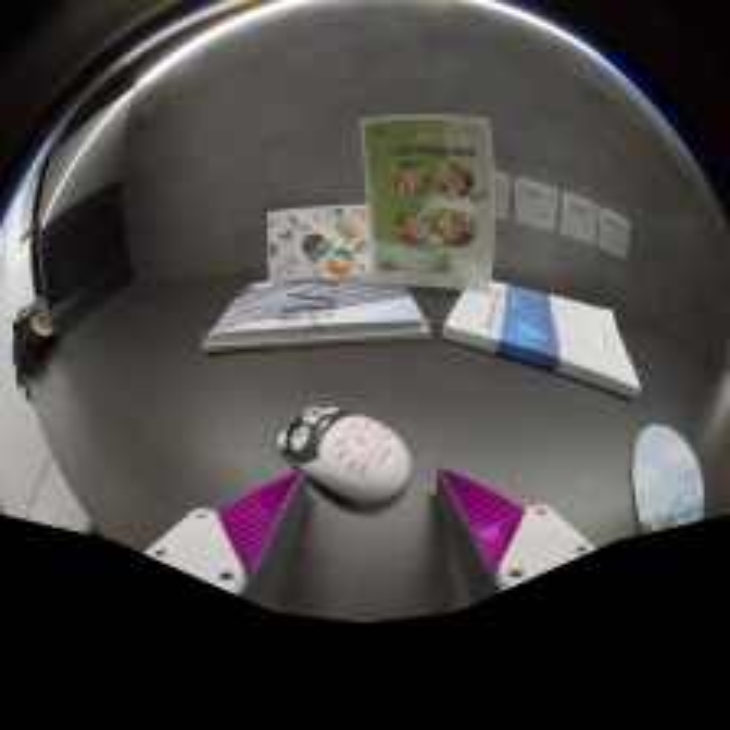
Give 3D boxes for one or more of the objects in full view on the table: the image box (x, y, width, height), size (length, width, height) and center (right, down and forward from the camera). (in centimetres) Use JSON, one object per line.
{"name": "white computer mouse", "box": [277, 407, 134, 95], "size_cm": [9.8, 5.3, 3.8], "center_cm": [-1.7, 6.5, 19.9]}

